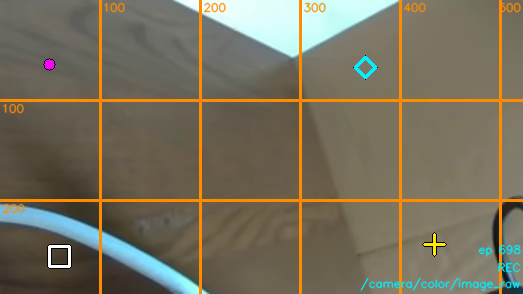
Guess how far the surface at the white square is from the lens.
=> approximately 40.0 centimeters
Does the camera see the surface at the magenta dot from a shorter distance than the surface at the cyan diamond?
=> yep
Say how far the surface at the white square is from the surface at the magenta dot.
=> approximately 17.7 centimeters
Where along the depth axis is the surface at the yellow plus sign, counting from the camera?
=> approximately 84.7 centimeters
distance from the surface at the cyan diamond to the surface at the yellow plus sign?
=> approximately 33.9 centimeters
